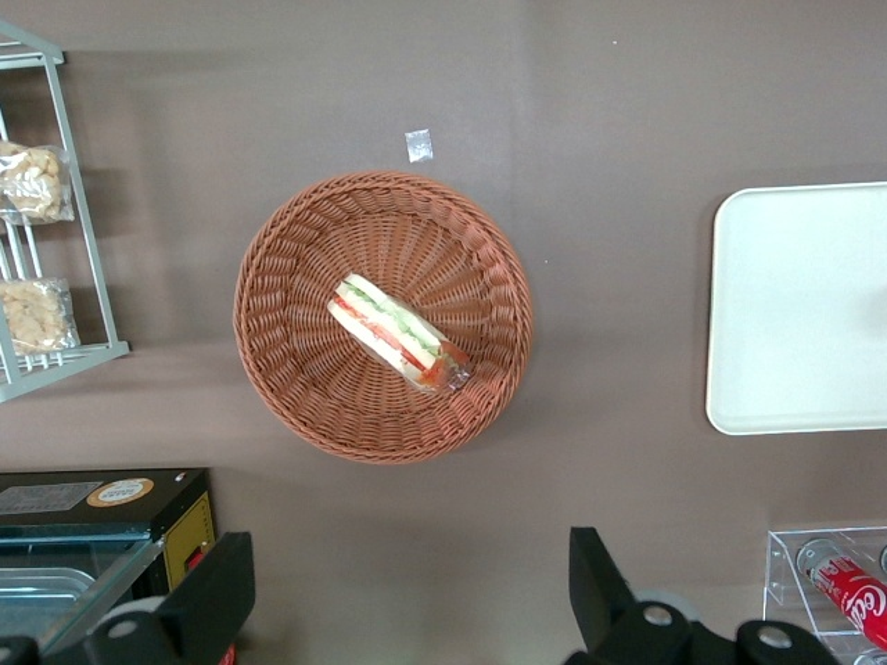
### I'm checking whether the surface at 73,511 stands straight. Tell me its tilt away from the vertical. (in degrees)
0

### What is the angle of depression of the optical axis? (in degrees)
79

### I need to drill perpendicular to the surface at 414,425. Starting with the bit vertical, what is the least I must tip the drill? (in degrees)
53

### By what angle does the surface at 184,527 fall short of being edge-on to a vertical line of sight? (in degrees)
2

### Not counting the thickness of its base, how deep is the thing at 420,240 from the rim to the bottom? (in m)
0.047

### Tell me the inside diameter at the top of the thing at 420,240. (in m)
0.275

